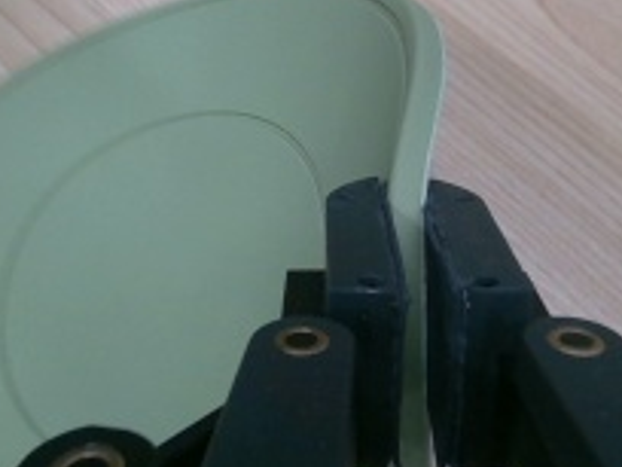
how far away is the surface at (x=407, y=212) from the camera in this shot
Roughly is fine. about 10 cm
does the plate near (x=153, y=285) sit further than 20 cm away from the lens no
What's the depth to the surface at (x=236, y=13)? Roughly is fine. about 17 cm
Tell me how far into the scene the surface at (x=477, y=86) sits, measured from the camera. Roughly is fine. about 18 cm
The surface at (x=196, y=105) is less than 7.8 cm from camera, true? no
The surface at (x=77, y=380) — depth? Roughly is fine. about 14 cm
